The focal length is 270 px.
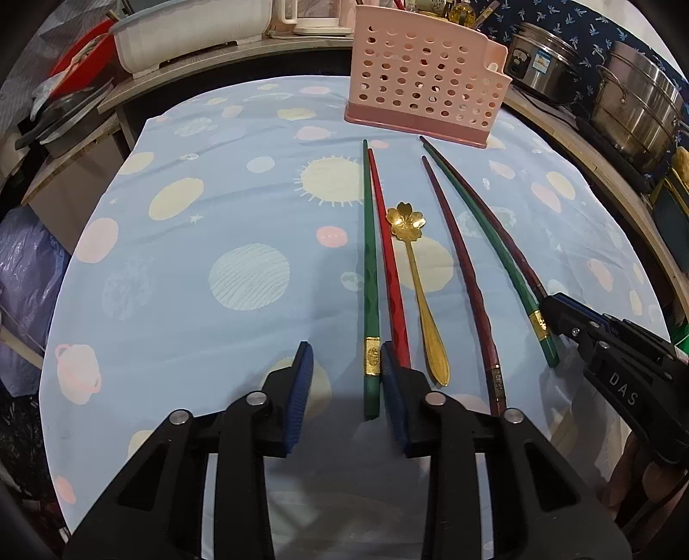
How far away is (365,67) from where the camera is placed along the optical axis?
0.21 m

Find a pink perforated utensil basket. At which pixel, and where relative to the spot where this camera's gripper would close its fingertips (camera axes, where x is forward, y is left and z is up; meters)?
(423, 92), offset (0.097, -0.086, 0.238)

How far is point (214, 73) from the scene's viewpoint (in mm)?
392

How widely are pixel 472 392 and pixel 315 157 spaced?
21.6 cm

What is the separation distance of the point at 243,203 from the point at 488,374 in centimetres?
19.5

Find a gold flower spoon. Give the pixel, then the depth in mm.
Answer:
[414, 275], 158 mm

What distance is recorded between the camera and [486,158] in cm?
25.7

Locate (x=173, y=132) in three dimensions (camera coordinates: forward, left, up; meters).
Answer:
(0.250, 0.221, 0.191)

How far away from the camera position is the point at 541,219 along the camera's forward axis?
8.13 inches

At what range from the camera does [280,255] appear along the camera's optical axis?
0.517 ft

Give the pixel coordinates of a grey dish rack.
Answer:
(189, 29)

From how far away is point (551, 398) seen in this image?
115 mm

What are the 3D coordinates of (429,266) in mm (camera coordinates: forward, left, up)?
(162, -53, 8)

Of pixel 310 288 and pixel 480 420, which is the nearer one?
pixel 480 420

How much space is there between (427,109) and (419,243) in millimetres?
190

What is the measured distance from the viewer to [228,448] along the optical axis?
0.05 metres

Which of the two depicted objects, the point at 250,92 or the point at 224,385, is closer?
the point at 224,385

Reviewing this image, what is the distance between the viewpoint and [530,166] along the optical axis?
0.885 ft

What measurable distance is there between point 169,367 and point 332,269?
10.9cm

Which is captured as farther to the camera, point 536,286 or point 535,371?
point 536,286
